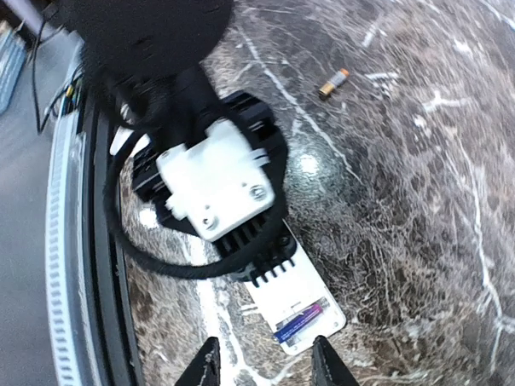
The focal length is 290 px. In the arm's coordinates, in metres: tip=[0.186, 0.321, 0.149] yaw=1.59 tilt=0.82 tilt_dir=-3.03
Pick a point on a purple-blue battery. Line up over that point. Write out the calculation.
Purple-blue battery: at (313, 311)
Going straight down, the gripper lands at: (281, 328)
Gap right in the picture ≈ 0.024 m
Gap up in the picture ≈ 0.013 m
Picture right, in the arm's axes = (cos(yaw), sin(yaw)) = (cos(1.59), sin(1.59)) = (-0.019, 1.000)
Picture up, in the arm's axes = (-sin(yaw), cos(yaw)) = (-1.000, -0.019)
Move = gap right × picture right + gap up × picture up = 0.024 × (-0.019, 1.000) + 0.013 × (-1.000, -0.019) = (-0.013, 0.024) m
New position = tip + move = (0.186, 0.321) + (-0.013, 0.024) = (0.173, 0.345) m
Length of the move = √((-0.013)² + 0.024²) = 0.027 m
Lined up to begin with (within 0.02 m)? 0.027 ≥ 0.02, so no
